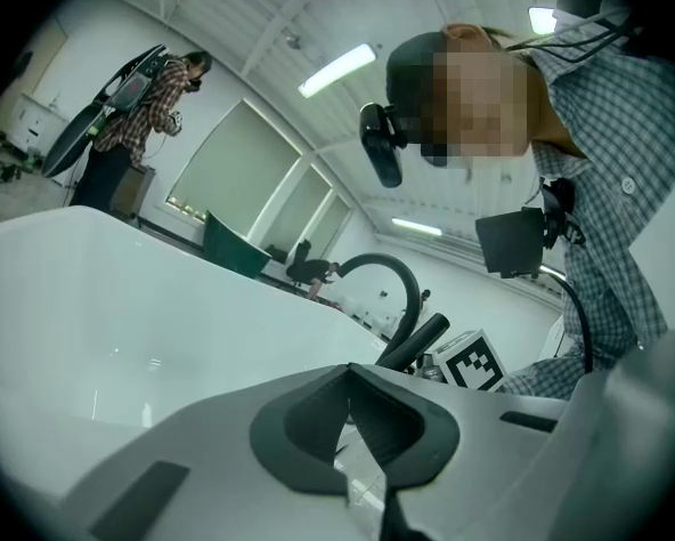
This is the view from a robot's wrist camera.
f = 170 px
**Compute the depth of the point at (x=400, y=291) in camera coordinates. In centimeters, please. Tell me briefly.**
About 446 cm.

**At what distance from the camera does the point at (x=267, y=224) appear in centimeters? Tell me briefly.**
Approximately 359 cm.

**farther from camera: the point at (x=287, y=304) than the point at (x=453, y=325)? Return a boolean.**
False

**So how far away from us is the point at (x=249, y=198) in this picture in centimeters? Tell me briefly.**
Maybe 323 cm.

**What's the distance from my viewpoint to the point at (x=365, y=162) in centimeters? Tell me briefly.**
Around 326 cm.

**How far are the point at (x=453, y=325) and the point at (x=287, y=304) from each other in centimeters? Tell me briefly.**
That's roughly 387 cm.

